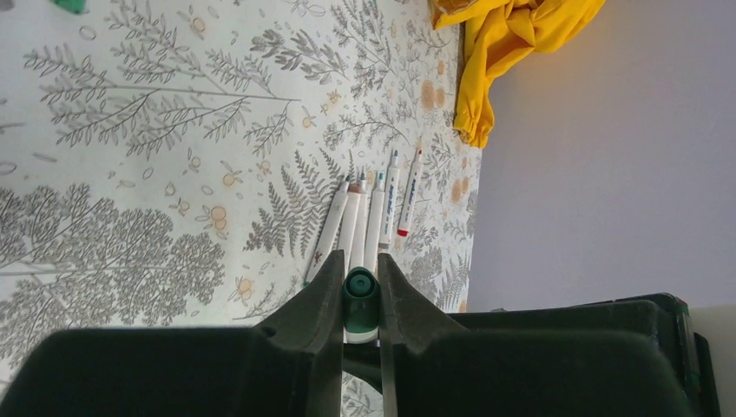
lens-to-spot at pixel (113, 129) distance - 19.4 cm
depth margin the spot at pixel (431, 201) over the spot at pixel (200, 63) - 30.6 cm
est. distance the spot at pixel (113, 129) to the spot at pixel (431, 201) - 40.9 cm
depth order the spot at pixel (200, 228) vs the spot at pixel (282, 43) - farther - the spot at pixel (282, 43)
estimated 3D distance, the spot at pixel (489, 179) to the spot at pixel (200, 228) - 60.3 cm
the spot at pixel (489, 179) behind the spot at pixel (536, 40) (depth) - 16.9 cm
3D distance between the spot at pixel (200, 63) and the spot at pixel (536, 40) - 51.7 cm
